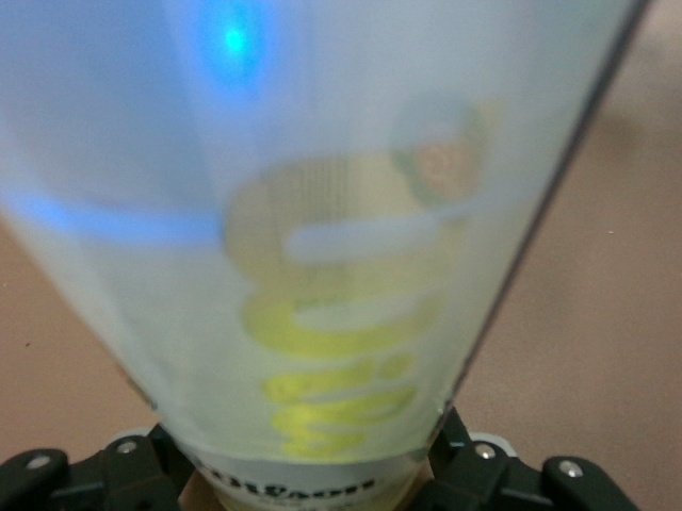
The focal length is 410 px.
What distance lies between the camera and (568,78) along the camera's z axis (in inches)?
7.83

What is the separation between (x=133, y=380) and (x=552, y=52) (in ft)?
0.698

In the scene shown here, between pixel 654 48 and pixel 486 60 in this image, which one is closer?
pixel 486 60

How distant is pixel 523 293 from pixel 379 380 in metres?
0.158

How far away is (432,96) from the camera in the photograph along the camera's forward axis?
0.091 meters

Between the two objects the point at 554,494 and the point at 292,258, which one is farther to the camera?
the point at 554,494

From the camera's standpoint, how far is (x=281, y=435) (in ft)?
0.263

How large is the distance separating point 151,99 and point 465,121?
71 mm

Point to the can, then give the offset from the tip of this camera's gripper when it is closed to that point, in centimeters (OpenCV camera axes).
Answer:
(352, 267), offset (1.2, -6.1, -8.9)

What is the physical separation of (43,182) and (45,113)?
0.015 meters

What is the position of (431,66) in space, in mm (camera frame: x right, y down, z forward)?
(19, -42, 89)

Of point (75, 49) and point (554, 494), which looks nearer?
point (75, 49)

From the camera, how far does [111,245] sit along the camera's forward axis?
7.8 cm

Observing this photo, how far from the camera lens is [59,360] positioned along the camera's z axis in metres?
0.182

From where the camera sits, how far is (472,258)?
0.130 m

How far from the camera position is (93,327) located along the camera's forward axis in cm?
19.0

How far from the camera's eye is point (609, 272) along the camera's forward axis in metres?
0.224

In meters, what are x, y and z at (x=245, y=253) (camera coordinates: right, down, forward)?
(-0.017, -0.001, 0.070)
